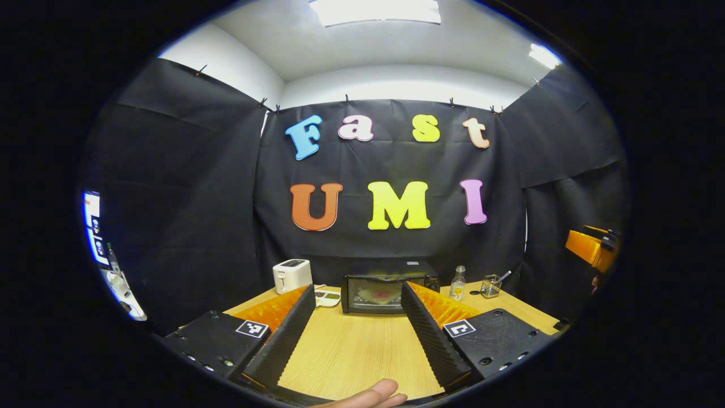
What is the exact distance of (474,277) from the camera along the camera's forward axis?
2.578 feet

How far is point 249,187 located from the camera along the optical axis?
89.1 centimetres

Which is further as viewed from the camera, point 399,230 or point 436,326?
point 399,230

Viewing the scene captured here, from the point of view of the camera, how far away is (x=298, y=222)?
0.953 m

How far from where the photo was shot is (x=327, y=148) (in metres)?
1.020

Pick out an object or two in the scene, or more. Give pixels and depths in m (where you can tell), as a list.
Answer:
- electric oven [376, 293]: 0.536 m
- long light panel [375, 11]
- light wooden table [357, 351]

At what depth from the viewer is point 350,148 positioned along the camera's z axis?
3.319ft

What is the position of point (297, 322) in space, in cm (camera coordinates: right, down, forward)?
(-4.2, 8.6, 9.1)

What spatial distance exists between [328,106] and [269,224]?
3.152 feet

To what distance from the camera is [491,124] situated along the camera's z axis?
90.7cm

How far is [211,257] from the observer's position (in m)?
0.628

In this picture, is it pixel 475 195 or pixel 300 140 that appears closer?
pixel 475 195

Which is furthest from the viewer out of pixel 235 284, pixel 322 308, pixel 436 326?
pixel 235 284

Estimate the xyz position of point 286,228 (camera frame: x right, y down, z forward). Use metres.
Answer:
(-0.414, 0.132, 0.945)

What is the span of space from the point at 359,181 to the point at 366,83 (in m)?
1.339

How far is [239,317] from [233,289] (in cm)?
97.1

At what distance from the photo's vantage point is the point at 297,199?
0.974m

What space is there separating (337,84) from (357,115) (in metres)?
0.905
